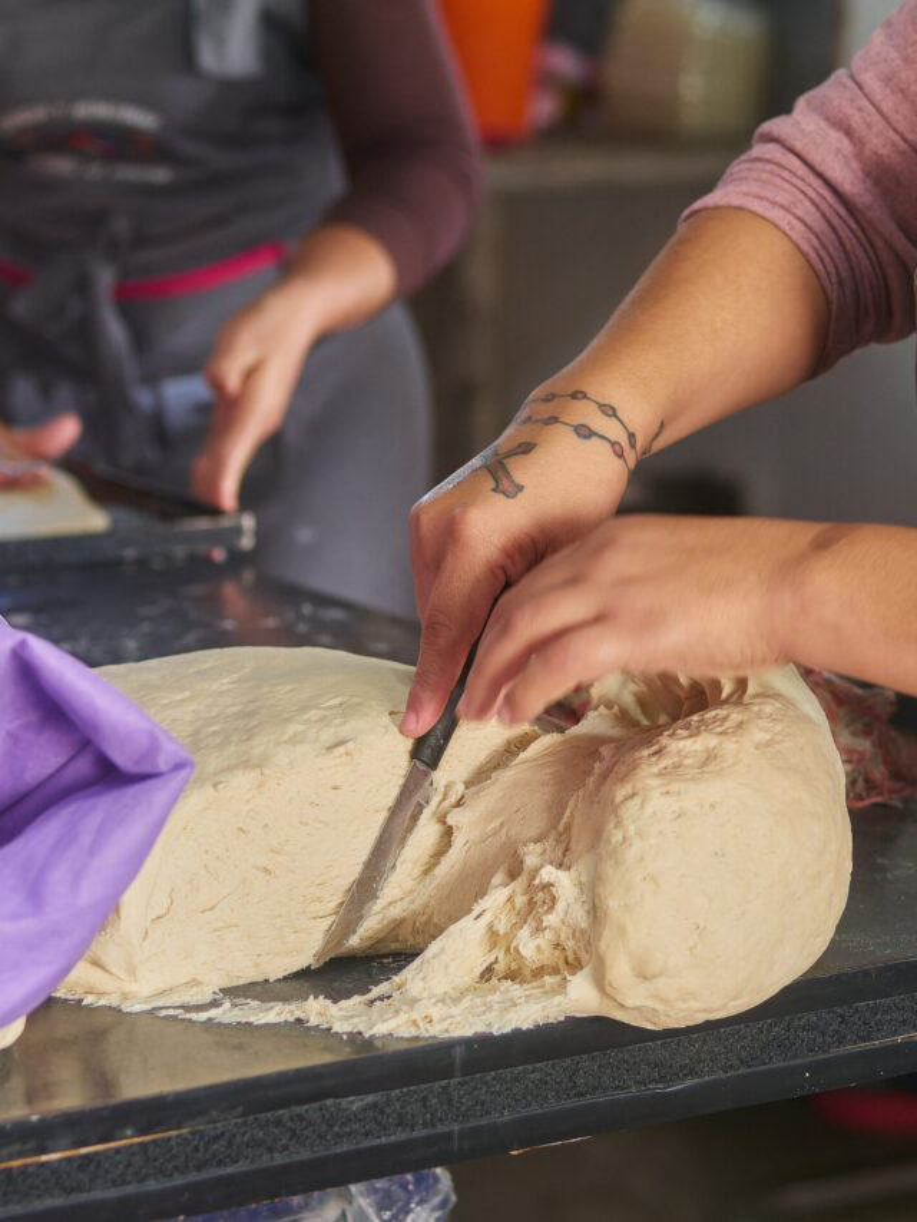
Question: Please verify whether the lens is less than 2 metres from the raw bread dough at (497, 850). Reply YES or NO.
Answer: YES

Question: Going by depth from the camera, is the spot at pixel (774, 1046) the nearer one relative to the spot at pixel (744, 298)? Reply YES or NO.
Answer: YES

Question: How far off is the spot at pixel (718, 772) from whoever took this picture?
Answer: It's about 1.13 metres away.

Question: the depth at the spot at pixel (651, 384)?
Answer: I'd estimate 1.29 metres.

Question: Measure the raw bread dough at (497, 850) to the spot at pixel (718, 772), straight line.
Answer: Estimated: 0.14 metres.

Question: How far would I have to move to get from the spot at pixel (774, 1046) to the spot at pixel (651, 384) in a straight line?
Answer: ~0.39 metres

